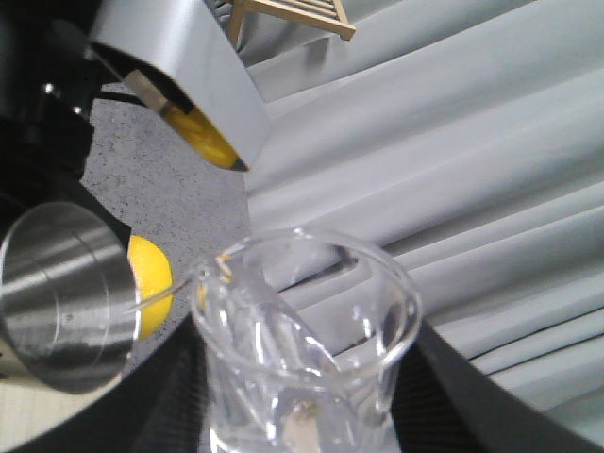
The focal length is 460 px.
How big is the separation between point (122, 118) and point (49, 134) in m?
0.429

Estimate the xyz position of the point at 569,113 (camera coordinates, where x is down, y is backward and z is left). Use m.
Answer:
(-0.144, -0.650, -0.368)

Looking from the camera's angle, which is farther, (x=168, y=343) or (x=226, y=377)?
(x=168, y=343)

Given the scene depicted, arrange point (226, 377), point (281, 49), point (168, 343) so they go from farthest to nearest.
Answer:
point (281, 49), point (168, 343), point (226, 377)

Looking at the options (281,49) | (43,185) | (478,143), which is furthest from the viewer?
(281,49)

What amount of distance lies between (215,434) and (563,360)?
54.0 centimetres

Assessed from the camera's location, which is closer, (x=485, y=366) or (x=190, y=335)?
(x=190, y=335)

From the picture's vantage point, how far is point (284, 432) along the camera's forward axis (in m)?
0.070

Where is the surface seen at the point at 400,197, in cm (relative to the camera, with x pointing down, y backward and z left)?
(-2.8, -69.0, -14.2)

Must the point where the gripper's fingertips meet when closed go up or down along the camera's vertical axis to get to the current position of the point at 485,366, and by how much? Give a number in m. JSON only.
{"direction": "down", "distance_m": 0.147}

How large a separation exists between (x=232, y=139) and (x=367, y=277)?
70 millimetres

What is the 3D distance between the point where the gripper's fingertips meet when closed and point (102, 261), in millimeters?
65

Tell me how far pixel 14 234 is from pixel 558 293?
23.46 inches

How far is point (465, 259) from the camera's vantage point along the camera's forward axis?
60.9 cm

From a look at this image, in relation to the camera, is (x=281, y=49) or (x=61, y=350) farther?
(x=281, y=49)

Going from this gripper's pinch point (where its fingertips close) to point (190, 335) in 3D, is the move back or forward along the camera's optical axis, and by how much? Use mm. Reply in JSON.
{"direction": "back", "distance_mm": 19}

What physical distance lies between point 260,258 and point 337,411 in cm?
3.9

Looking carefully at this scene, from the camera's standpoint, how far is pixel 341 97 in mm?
805

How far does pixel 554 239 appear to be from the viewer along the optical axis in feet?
1.912

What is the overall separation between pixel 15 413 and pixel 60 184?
0.648 feet

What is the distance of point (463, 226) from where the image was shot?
667 millimetres

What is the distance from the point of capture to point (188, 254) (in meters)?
0.564

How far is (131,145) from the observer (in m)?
0.536

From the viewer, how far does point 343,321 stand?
0.095 meters

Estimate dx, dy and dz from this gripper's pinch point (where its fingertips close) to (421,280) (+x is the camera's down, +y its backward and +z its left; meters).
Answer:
(0.054, -0.503, -0.155)

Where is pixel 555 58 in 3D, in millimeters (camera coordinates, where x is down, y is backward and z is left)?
(-243, -714, -383)

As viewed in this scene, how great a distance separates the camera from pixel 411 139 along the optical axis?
0.782 metres
